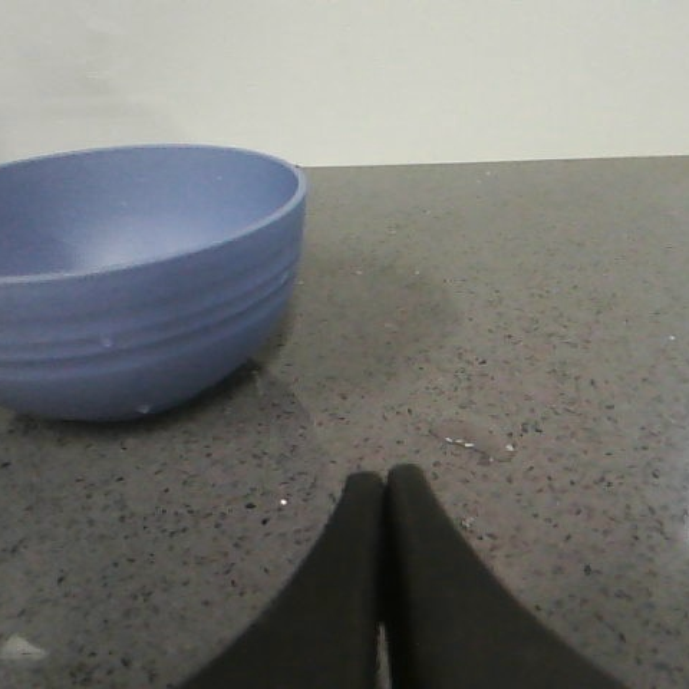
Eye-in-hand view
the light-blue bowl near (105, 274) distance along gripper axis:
9 cm
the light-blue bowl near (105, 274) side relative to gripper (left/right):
left
